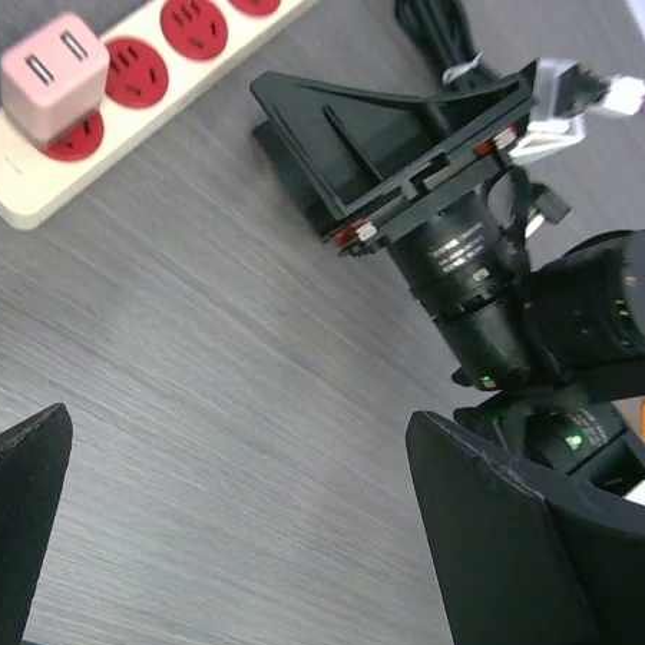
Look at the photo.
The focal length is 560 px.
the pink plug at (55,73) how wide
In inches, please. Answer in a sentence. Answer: The breadth of the pink plug at (55,73) is about 2.1 inches.
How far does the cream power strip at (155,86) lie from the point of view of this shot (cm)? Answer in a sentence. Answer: The range from the camera to the cream power strip at (155,86) is 28.7 centimetres.
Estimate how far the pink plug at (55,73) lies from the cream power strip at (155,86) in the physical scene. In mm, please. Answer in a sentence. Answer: As the crow flies, the cream power strip at (155,86) to the pink plug at (55,73) is 73 millimetres.
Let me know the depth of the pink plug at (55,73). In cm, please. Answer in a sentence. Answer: Seen from the camera, the pink plug at (55,73) lies at a depth of 22.4 centimetres.
